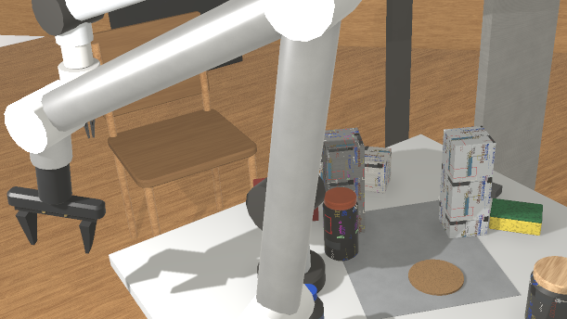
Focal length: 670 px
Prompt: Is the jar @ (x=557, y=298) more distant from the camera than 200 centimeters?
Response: Nope.

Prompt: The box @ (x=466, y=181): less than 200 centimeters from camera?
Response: Yep.

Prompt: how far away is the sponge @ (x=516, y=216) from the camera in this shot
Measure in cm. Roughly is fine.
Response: Depth: 127 centimeters.

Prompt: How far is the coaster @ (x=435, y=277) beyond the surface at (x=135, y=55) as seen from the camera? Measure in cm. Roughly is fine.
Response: I'd say 40 centimeters.

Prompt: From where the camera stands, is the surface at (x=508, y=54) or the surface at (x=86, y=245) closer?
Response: The surface at (x=86, y=245) is closer.

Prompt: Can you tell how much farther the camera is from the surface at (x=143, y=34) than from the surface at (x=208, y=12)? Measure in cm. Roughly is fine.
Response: The surface at (x=143, y=34) sits 167 centimeters further back.

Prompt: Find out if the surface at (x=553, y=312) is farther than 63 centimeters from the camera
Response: Yep.

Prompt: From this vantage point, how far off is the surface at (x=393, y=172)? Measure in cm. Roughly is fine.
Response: I'd say 151 centimeters.

